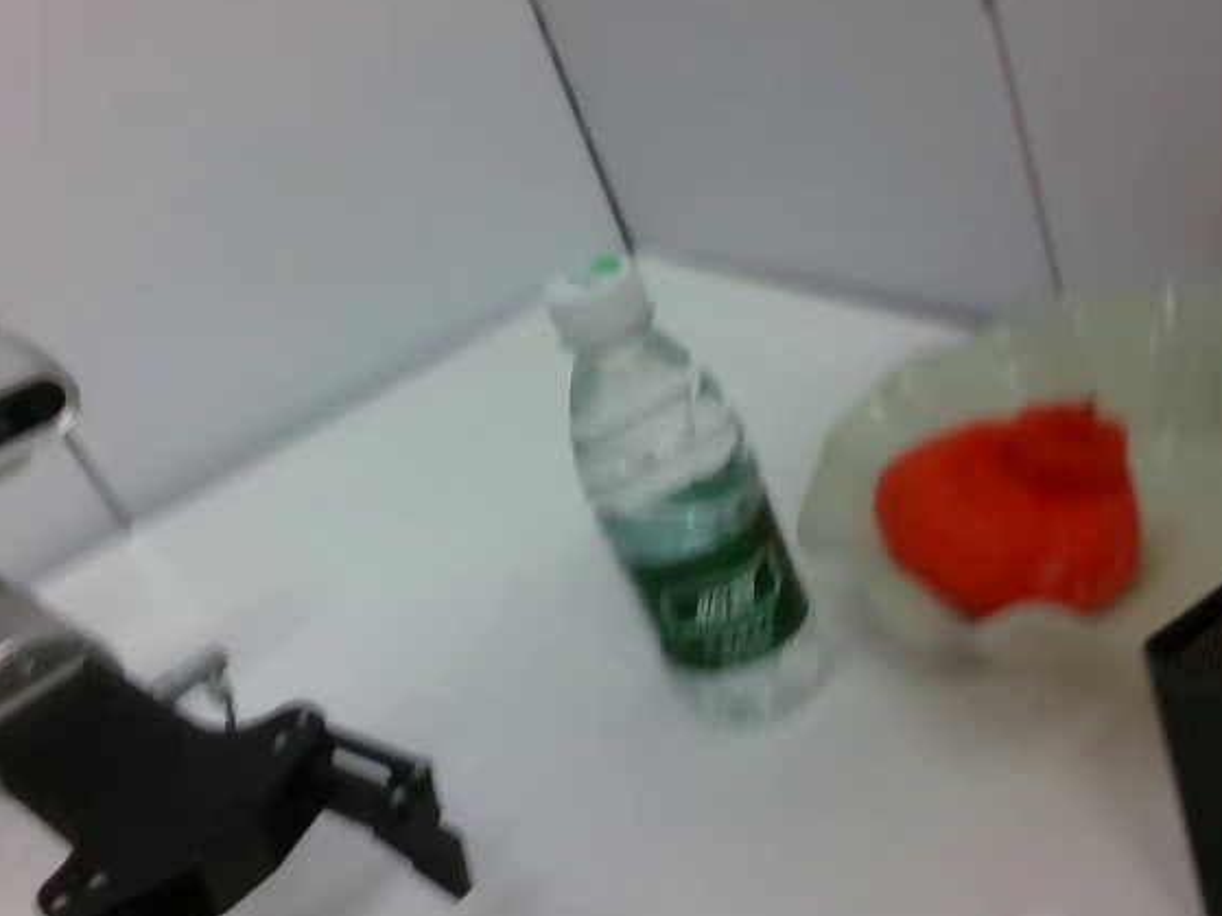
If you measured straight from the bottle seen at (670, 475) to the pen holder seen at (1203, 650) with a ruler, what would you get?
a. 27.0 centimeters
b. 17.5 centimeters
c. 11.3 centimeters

b

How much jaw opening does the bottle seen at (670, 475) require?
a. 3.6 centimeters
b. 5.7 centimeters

b

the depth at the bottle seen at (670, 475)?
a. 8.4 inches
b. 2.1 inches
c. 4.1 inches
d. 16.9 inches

d

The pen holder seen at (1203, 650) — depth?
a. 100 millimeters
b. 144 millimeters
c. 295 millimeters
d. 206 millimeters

c

